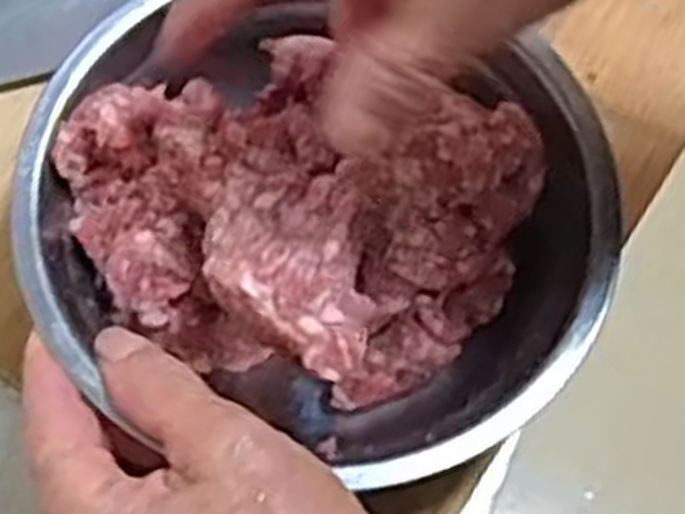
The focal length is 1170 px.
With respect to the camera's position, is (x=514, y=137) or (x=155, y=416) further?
(x=514, y=137)

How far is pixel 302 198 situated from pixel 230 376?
7.5 cm

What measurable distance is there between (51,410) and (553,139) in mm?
186

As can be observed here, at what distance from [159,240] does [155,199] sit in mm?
13

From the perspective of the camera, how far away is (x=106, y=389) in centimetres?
33.5

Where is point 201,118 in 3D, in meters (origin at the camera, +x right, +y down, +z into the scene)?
(-0.043, -0.042, 0.355)

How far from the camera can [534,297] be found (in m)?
0.392

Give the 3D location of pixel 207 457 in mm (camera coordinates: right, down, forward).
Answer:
(-35, 51, 304)

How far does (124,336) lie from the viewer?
341mm

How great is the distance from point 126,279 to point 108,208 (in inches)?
1.00

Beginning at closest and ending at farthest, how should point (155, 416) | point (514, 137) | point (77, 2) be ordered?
point (155, 416), point (514, 137), point (77, 2)

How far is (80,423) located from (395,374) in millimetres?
105

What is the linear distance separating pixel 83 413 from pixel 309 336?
67 mm

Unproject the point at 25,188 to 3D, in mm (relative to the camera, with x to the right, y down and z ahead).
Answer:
(-98, -21, 358)

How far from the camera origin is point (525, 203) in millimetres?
381

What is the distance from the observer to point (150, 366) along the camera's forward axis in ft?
1.066

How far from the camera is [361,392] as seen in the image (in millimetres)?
384

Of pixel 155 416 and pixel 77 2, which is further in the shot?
pixel 77 2

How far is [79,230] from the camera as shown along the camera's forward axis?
14.64 inches

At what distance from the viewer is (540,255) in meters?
0.397

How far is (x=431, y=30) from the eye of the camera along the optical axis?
0.282 metres

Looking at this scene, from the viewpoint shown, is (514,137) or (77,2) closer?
(514,137)

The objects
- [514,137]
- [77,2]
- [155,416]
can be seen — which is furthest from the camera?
[77,2]
